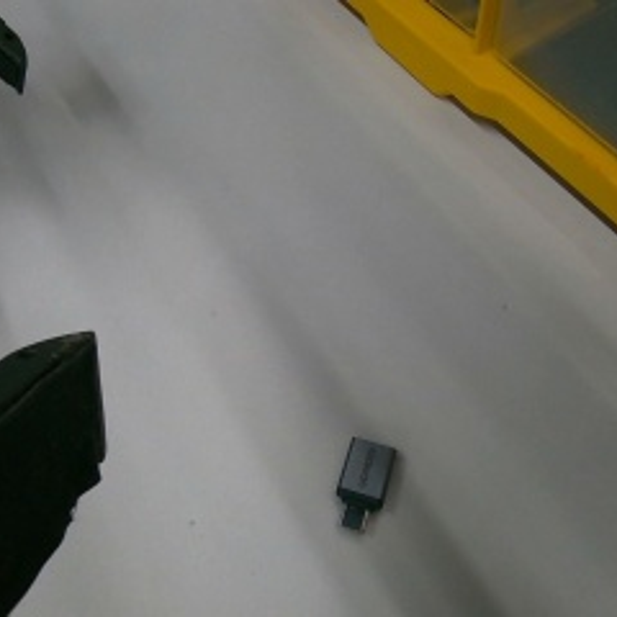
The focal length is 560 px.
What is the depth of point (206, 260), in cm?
22.2
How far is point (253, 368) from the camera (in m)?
0.198
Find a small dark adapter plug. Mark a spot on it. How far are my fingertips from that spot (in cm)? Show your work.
Where the fingertips would meet: pixel (362, 340), depth ≈ 11.2 cm
Small dark adapter plug: pixel (366, 474), depth ≈ 16.9 cm
Ahead = object depth − fingertip depth = 16.9 − 11.2 = 5.7 cm
Right of the fingertips ≈ 0.6 cm
Down from the fingertips ≈ 4.4 cm
Distance = √(ahead² + right² + down²) = √(5.7² + 0.6² + 4.4²) = 7.2 cm
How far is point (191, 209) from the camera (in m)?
0.235
